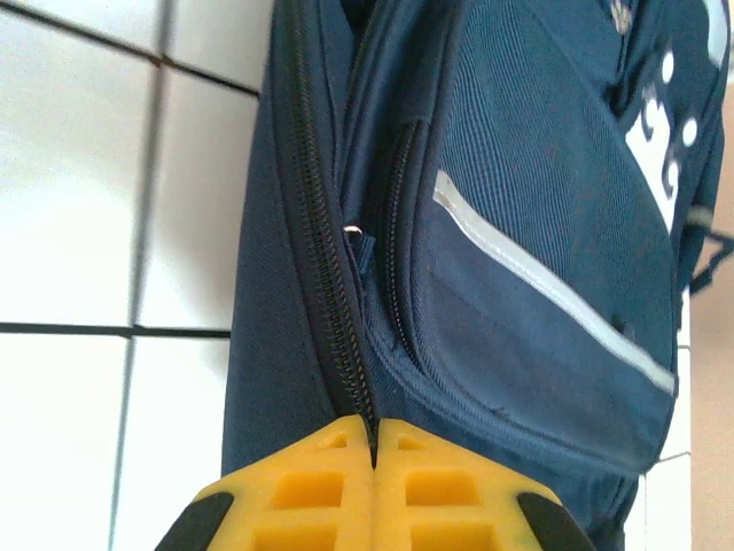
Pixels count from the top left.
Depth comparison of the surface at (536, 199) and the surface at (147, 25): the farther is the surface at (536, 199).
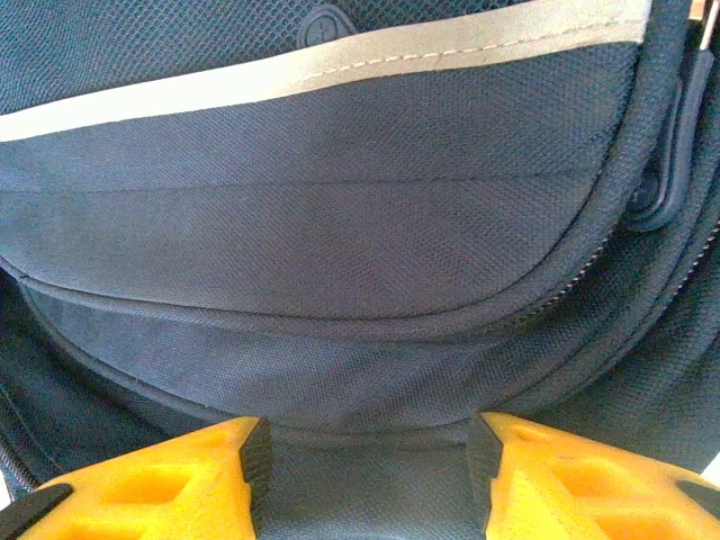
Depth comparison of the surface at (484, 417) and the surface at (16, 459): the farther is the surface at (16, 459).
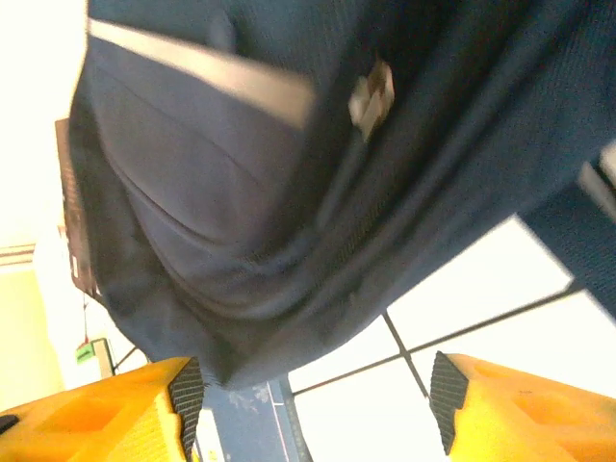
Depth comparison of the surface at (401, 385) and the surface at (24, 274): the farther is the surface at (24, 274).
